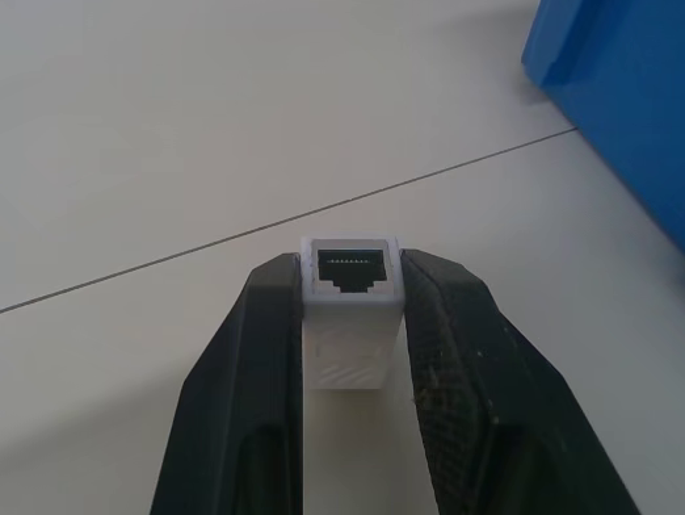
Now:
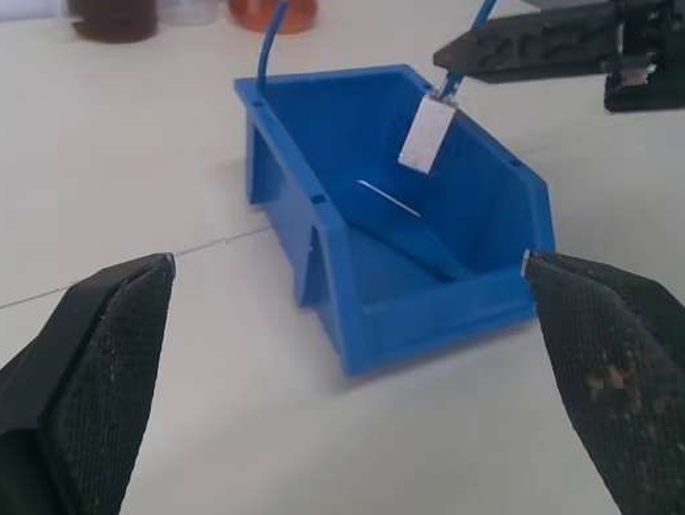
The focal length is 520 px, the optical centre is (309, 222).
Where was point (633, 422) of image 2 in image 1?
on the gripper
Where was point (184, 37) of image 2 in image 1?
out of view
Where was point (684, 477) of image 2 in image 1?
on the gripper
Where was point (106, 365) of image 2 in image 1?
on the gripper
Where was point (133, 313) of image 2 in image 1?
on the gripper
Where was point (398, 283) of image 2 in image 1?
out of view
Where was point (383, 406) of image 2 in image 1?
out of view
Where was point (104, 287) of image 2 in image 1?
on the gripper
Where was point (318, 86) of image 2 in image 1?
out of view
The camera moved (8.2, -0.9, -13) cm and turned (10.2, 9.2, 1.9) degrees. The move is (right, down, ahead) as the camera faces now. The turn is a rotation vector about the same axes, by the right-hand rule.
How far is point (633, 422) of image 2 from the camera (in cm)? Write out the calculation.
Match in image 1: it moves with the camera, so can't triangulate
Depth ~ 6.9 cm
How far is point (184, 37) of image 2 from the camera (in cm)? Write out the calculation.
Match in image 1: out of view, so can't triangulate
Depth ~ 54.2 cm
